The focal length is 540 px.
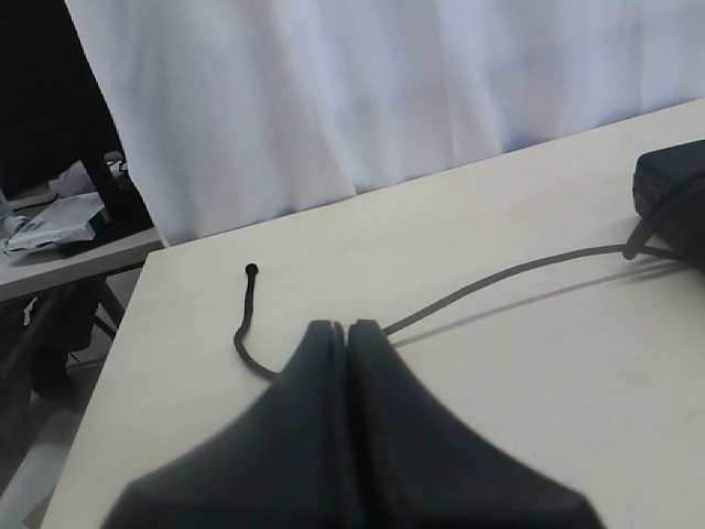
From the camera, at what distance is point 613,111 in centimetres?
69.3

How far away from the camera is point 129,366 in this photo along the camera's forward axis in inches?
19.40

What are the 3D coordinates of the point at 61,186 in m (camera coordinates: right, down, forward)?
(-0.492, -0.090, 0.932)

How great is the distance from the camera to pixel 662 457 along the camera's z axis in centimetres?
29.9

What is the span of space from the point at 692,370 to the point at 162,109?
55.3 centimetres

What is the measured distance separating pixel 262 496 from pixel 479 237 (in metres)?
0.504

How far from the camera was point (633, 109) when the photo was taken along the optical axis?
695 mm

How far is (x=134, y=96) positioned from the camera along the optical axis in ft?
1.977

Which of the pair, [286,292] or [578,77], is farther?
[578,77]

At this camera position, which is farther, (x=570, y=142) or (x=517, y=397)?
(x=570, y=142)

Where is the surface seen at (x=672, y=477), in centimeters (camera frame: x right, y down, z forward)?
(17.0, 12.5, 28.8)

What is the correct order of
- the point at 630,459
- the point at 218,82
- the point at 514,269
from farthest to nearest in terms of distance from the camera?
the point at 218,82 → the point at 514,269 → the point at 630,459

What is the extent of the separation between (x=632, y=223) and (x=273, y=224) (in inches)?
15.71

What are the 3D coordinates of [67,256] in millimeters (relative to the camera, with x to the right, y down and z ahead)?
(-406, 23, 786)

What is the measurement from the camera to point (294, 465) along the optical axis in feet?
0.201

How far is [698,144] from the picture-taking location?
1.523ft

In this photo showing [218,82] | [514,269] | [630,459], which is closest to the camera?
[630,459]

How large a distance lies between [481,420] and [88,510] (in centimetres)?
26.5

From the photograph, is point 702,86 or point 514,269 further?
point 702,86

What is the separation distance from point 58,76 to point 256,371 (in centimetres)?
55.3

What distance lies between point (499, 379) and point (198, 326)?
11.32 inches

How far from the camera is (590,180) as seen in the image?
0.584 metres

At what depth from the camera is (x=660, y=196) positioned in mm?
435
